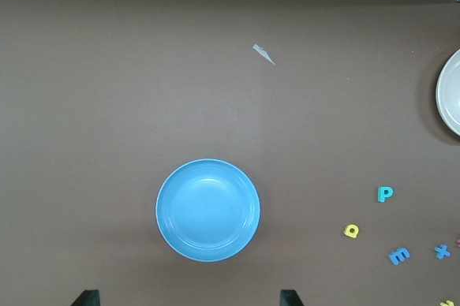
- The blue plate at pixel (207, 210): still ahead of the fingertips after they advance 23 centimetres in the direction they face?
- yes
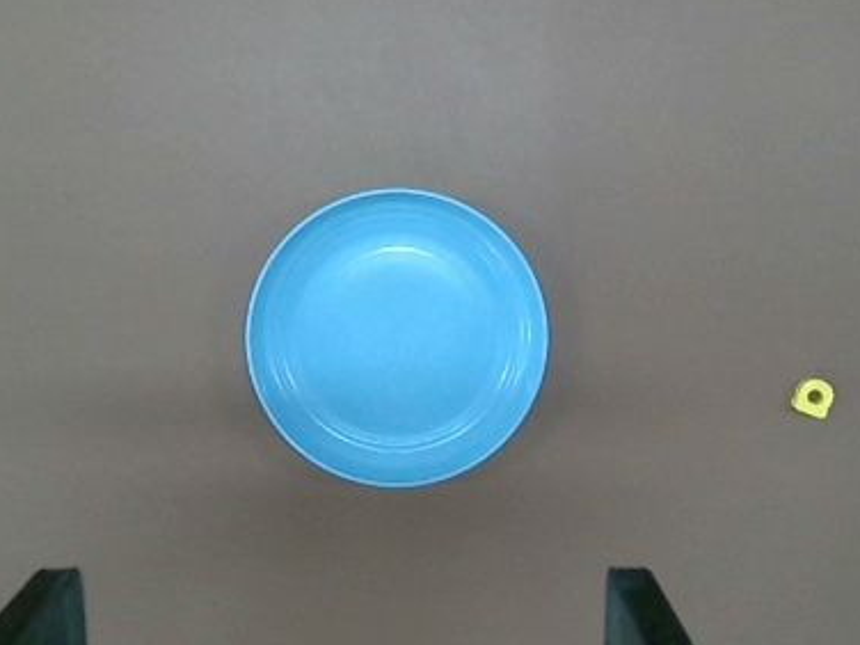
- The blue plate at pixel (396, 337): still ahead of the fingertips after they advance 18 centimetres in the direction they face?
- yes
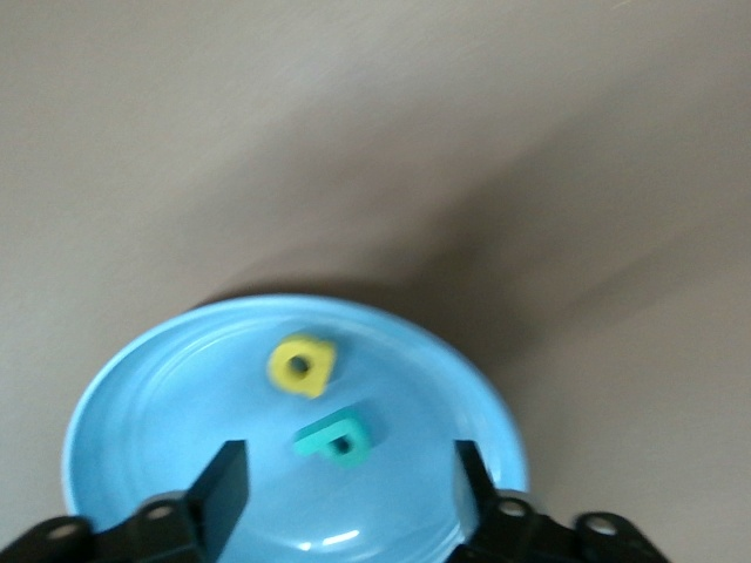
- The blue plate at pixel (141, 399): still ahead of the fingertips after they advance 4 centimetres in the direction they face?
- no
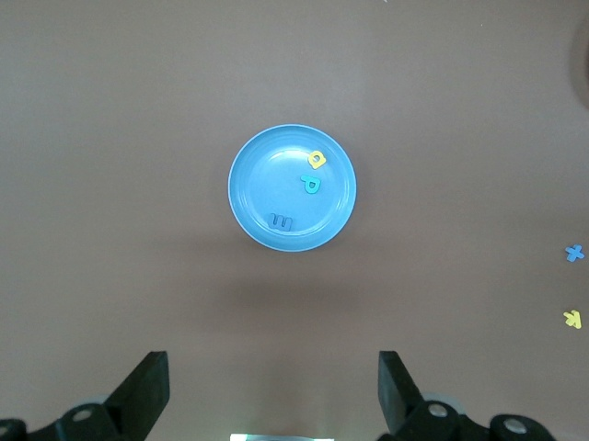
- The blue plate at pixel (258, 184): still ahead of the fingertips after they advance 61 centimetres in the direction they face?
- no
